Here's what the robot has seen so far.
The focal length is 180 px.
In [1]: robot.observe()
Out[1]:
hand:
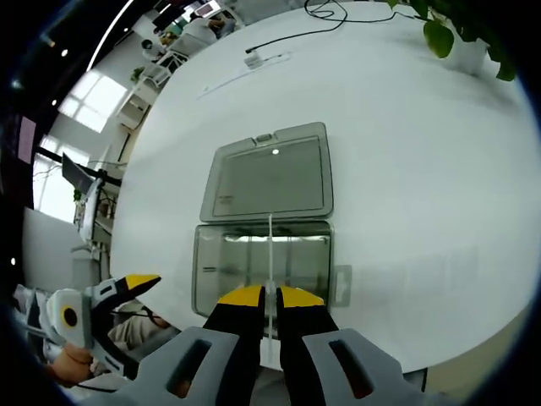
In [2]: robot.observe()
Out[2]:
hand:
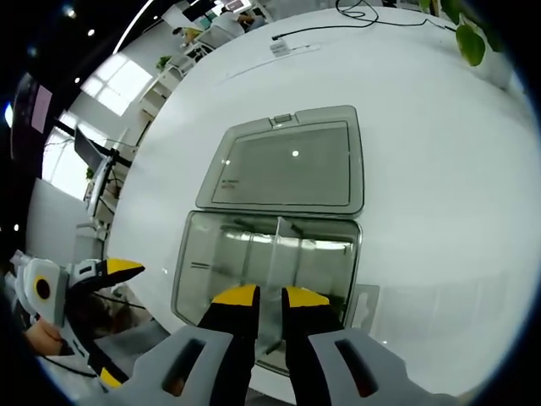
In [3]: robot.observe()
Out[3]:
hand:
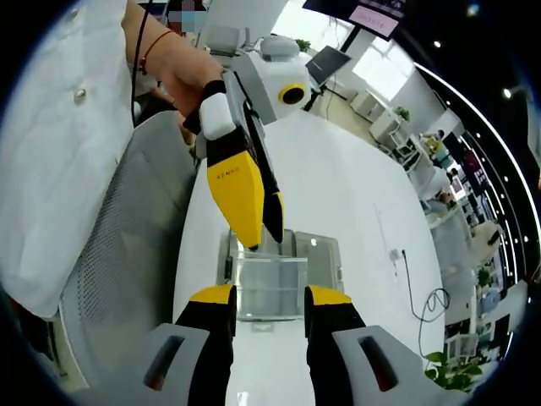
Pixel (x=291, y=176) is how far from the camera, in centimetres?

Somewhere near 47.4 cm.

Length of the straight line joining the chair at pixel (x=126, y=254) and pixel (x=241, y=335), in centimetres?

Straight line: 22.0 cm.

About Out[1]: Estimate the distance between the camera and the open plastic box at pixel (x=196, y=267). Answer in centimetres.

Roughly 20.1 cm from the viewpoint.

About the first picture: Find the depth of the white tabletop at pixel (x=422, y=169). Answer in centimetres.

Estimated at 15.3 cm.

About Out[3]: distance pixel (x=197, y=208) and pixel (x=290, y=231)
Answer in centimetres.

Approximately 18.5 cm.

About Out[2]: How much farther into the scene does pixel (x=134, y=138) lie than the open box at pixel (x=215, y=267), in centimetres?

321.5 cm farther.

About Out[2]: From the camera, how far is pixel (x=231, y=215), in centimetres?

15.9 cm from the camera.

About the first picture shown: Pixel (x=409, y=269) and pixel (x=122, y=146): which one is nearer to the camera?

Pixel (x=409, y=269) sits closer.

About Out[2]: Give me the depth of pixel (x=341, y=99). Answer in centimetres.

Depth: 19.4 cm.

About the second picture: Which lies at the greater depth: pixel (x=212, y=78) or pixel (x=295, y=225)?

The farther one is pixel (x=212, y=78).

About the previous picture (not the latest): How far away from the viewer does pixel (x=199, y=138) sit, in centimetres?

Its depth is about 31.8 cm.

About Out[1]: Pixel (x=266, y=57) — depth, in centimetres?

Roughly 34.4 cm from the viewpoint.

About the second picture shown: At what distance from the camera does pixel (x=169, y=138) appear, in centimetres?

41.3 cm or so.

